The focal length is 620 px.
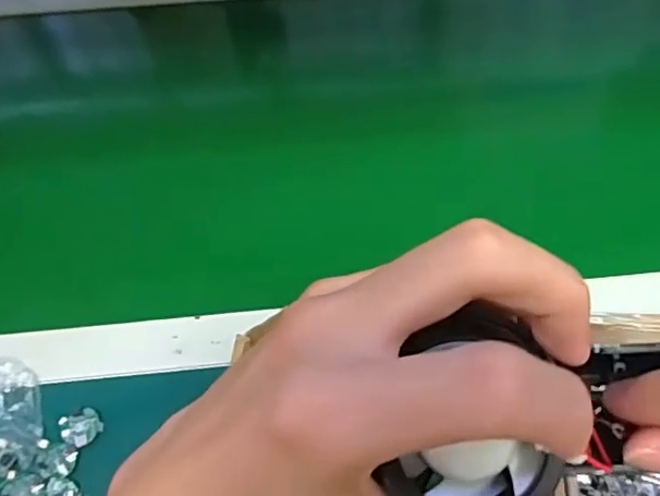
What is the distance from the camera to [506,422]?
0.112 metres

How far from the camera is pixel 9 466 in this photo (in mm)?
422

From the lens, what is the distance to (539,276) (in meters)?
0.137

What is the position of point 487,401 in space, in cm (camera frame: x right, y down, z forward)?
(2.9, 2.8, 11.1)

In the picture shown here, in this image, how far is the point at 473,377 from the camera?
113 millimetres

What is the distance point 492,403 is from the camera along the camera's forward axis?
0.365 ft

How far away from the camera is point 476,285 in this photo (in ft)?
0.441

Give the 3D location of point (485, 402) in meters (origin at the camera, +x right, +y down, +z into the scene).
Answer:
(0.028, 0.028, 0.112)

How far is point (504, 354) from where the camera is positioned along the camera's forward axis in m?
0.114

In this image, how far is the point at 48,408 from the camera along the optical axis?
445 millimetres

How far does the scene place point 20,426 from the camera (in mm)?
431

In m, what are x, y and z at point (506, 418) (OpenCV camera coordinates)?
(0.033, 0.031, 0.112)
